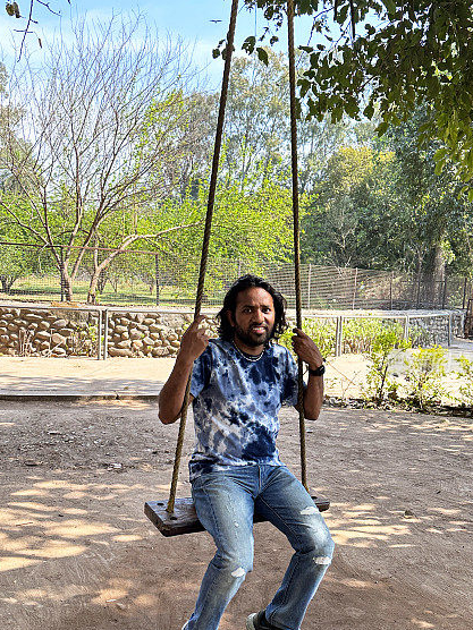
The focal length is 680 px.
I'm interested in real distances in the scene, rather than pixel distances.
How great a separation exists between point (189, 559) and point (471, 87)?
12.1 feet

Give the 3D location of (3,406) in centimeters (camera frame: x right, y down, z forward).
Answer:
(-291, 115, 853)

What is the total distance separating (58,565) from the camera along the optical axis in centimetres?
357

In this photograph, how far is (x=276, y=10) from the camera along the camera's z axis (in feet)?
21.2

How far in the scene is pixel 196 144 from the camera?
820 inches

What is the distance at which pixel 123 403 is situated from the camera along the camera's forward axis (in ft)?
28.9

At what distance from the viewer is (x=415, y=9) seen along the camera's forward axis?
5026mm

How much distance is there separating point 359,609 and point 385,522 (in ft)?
4.23

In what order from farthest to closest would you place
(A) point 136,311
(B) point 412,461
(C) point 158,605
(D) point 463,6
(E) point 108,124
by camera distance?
(E) point 108,124 > (A) point 136,311 > (B) point 412,461 > (D) point 463,6 > (C) point 158,605

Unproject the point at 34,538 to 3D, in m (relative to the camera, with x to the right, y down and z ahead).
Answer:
(-1.18, 1.31, 3.93)

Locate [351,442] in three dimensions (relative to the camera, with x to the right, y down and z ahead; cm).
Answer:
(115, 128, 676)

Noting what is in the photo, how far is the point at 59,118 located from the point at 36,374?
916 centimetres

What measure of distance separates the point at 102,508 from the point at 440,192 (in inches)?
991

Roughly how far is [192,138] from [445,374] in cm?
1217

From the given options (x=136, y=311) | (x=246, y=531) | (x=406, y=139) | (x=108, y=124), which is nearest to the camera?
(x=246, y=531)

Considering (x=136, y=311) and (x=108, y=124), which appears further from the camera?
(x=108, y=124)

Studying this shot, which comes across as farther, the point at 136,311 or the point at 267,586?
the point at 136,311

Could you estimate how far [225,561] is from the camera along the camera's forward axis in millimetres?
2380

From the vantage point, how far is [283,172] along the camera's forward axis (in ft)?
66.3

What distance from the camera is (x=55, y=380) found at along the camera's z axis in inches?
407

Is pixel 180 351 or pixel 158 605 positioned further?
pixel 158 605

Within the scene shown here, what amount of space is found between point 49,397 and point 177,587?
19.0 ft

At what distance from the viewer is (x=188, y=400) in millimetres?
2780
